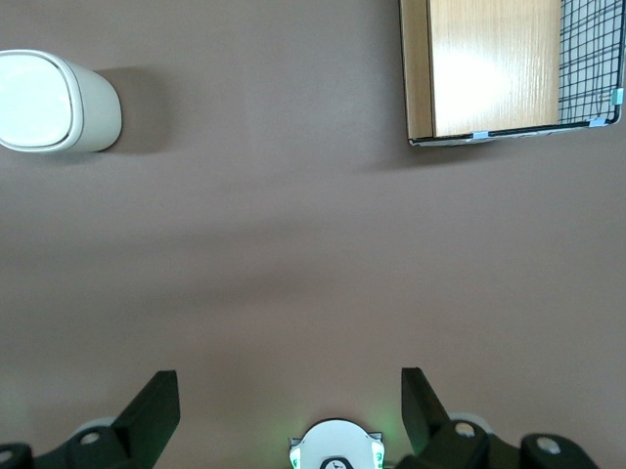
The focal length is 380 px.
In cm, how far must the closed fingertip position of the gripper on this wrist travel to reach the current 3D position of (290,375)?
61.2

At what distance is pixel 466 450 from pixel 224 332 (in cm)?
66.9

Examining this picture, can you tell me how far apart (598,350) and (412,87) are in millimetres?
603

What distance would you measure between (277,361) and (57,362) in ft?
1.407

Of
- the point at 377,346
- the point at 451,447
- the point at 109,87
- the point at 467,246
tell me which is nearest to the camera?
the point at 451,447

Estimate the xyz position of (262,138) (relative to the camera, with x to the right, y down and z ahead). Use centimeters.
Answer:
(-9.1, -16.2, 62.9)

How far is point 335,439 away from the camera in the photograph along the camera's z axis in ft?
2.340

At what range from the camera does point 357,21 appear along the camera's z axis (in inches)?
23.11

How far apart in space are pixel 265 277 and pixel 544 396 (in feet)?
1.931

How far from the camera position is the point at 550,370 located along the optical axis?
71.6cm

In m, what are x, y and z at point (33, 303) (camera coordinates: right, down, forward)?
(-0.531, 0.128, 0.699)

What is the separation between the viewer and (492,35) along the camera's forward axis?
456 mm

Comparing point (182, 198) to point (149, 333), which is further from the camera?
point (149, 333)

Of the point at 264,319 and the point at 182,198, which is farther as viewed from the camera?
the point at 264,319

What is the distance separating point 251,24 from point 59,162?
40.2 cm

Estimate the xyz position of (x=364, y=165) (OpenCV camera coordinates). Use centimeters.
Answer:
(7.9, -11.7, 63.6)

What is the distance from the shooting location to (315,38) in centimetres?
59.3

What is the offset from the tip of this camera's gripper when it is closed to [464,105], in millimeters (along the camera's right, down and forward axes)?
(193, -216, 314)

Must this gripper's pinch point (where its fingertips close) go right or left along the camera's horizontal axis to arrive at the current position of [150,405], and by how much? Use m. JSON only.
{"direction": "left", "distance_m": 0.042}

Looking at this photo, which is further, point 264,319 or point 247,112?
point 264,319

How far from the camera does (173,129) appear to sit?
2.056ft

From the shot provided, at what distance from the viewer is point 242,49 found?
59.8cm

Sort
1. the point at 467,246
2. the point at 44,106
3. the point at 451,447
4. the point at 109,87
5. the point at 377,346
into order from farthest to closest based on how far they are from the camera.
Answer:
the point at 377,346
the point at 467,246
the point at 109,87
the point at 44,106
the point at 451,447

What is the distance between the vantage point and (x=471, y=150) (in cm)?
62.9

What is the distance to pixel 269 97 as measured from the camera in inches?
24.16

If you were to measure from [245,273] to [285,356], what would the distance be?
0.587 feet

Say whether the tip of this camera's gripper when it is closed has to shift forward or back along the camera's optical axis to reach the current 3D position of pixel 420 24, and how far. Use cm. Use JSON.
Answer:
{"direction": "forward", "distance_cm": 35.2}
